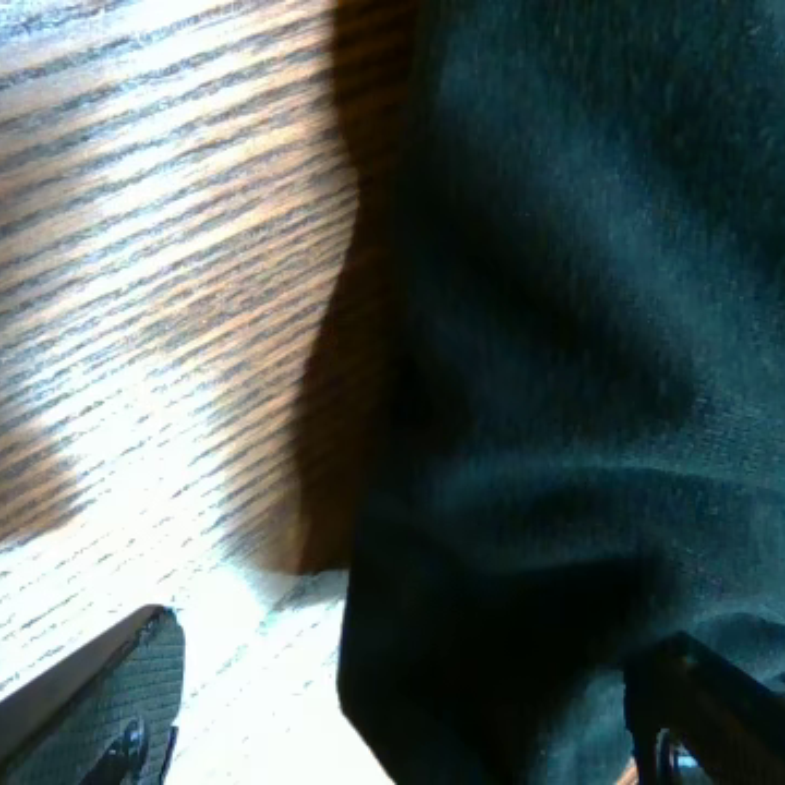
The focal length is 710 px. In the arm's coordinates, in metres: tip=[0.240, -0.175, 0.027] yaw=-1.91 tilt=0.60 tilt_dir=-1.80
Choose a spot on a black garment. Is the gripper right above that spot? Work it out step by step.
Black garment: at (749, 197)
Where the gripper would land: (277, 510)
Offset right in the picture ≈ 0.060 m
Offset up in the picture ≈ 0.055 m
Picture right, in the arm's axes = (cos(yaw), sin(yaw)) = (cos(-1.91), sin(-1.91)) = (-0.333, -0.943)
Picture up, in the arm's axes = (-sin(yaw), cos(yaw)) = (0.943, -0.333)
Move = offset right × picture right + offset up × picture up = 0.060 × (-0.333, -0.943) + 0.055 × (0.943, -0.333) = (0.032, -0.075) m
New position = tip + move = (0.240, -0.175) + (0.032, -0.075) = (0.272, -0.250) m
Distance to move = √(0.032² + (-0.075)²) = 0.082 m
Lined up (within 0.02 m)? 0.082 ≥ 0.02, so no
